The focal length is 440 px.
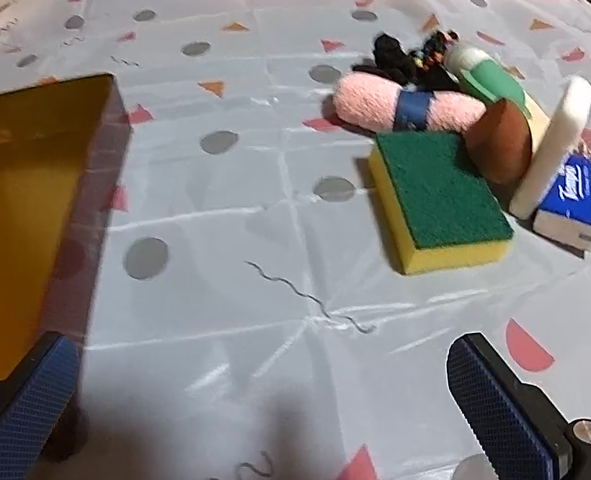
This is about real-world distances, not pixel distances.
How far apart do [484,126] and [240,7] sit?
1.387 ft

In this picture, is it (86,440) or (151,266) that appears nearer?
(86,440)

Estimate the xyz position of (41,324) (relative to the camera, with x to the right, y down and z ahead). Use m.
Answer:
(-0.117, 0.042, 0.180)

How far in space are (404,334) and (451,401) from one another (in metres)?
0.047

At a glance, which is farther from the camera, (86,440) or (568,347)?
(568,347)

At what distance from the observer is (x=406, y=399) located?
21.5 centimetres

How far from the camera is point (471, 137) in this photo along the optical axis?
0.277 meters

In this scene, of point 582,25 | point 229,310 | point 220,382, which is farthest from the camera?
point 582,25

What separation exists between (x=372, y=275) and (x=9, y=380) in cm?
21.3

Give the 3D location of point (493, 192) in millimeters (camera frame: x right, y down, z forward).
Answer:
(141, -31, 293)

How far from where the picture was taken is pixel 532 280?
0.846 feet

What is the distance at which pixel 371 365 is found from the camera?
227mm

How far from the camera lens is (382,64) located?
14.47 inches

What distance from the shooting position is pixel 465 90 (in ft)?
1.079

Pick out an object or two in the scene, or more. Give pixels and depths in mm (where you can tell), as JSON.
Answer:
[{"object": "green-and-white tube", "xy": [486, 76], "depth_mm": 315}, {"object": "blue band", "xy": [399, 110]}, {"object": "white block", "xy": [558, 148], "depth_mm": 237}, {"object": "blue tissue pack", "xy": [572, 206], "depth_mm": 258}]

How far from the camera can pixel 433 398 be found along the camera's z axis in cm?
21.5

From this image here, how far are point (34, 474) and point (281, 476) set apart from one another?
0.131m

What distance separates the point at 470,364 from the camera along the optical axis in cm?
9.9
